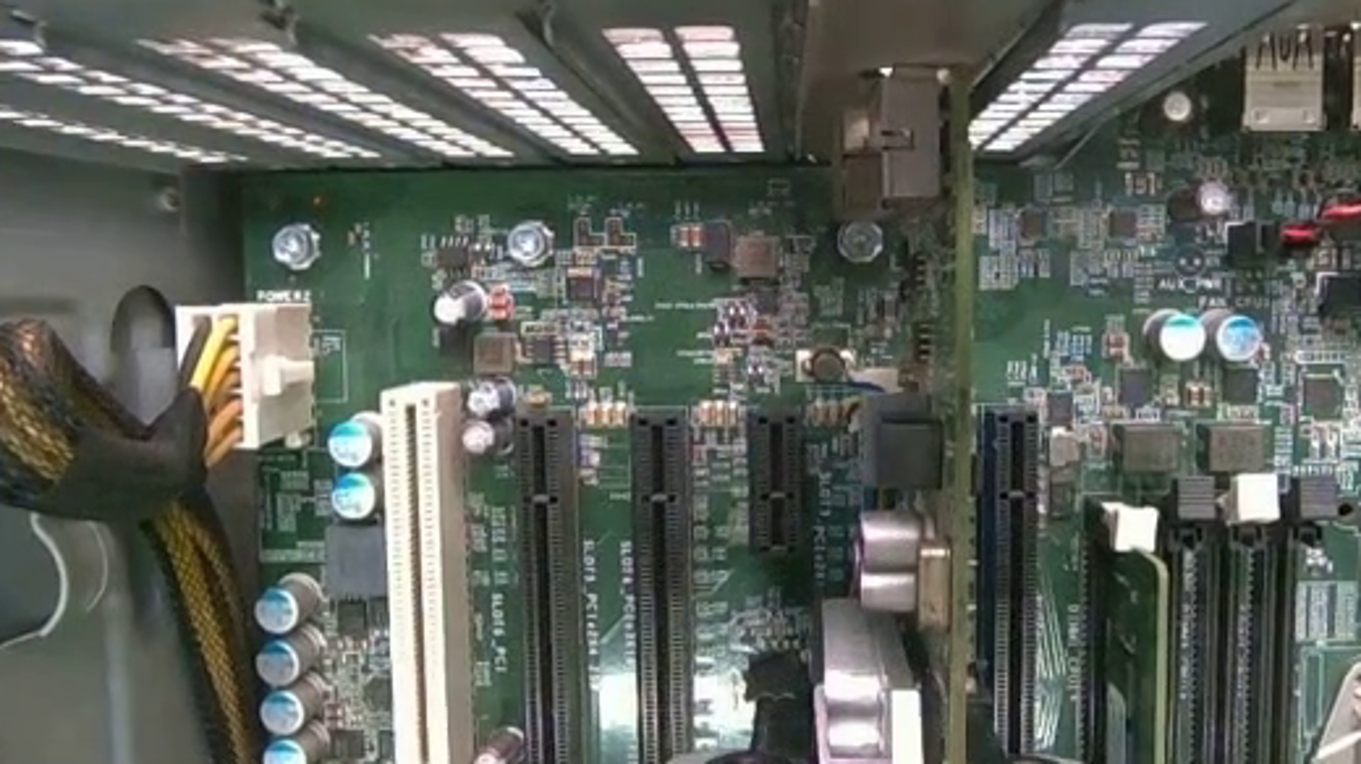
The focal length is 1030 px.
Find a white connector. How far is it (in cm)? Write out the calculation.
Pixel: (276, 333)
Opposite edges: (242, 306), (250, 449)
Size in the image = √((250 - 242)² + (449 - 306)²) = 143 px
Real size ≈ 2.3 cm
Distance = focal length · real size / size in the image = 1030 · 2.3 / 143 = 16.6 cm
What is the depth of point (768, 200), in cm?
18.4
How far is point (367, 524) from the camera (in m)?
0.18
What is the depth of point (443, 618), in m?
0.18
